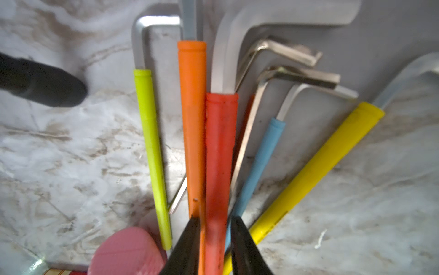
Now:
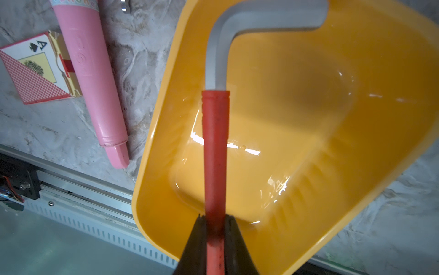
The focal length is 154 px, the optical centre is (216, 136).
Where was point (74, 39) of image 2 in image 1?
out of view
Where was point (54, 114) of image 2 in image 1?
out of view
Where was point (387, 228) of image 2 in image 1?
out of view
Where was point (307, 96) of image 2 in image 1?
out of view
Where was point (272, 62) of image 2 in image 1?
out of view
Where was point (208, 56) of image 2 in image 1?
moved
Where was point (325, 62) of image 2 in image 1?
out of view
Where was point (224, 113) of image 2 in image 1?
moved
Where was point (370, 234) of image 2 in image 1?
out of view
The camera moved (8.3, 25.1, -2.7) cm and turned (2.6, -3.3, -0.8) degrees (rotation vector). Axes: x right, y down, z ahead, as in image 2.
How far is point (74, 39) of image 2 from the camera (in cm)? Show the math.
Same point in image 1: out of view, so can't triangulate
Depth: about 14.6 cm
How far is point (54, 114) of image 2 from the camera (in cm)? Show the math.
Same point in image 1: out of view, so can't triangulate
Depth: about 22.7 cm
